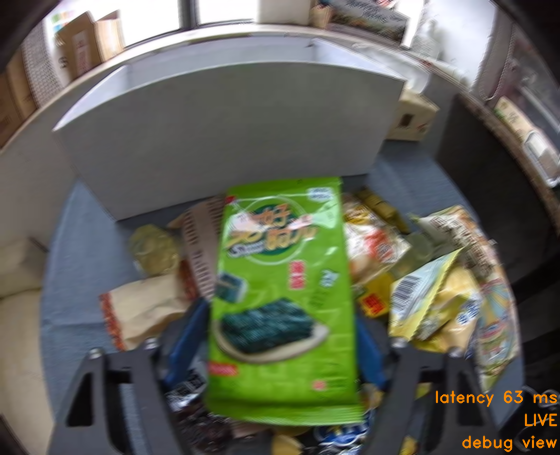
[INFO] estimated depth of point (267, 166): 18.1 centimetres
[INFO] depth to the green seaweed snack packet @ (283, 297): 10.4 centimetres
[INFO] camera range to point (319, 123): 15.1 centimetres
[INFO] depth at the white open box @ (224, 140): 14.6 centimetres
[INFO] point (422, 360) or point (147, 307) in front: point (422, 360)
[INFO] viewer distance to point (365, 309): 12.8 centimetres
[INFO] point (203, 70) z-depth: 9.4 centimetres
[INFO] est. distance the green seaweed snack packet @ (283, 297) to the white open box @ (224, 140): 12.0 centimetres
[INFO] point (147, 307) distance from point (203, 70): 15.7 centimetres
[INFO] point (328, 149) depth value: 17.9 centimetres
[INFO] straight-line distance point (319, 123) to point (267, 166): 5.9 centimetres
